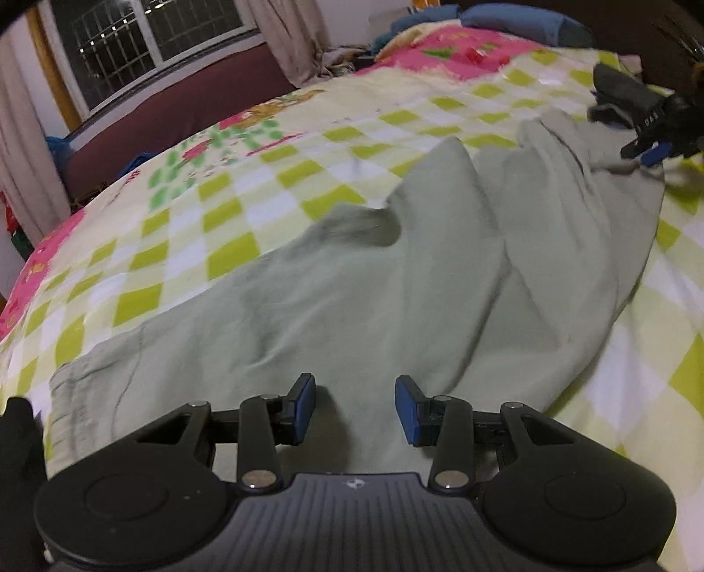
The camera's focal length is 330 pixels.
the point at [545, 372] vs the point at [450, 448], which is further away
point at [545, 372]
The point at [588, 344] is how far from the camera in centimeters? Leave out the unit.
12.9
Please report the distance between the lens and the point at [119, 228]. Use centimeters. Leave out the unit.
47.0
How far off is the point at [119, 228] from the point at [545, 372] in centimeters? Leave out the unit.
63.6
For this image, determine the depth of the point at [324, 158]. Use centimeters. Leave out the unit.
40.6
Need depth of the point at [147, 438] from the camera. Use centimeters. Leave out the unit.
7.2
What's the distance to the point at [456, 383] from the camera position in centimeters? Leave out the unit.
14.6
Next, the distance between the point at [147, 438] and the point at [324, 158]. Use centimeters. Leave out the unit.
40.7
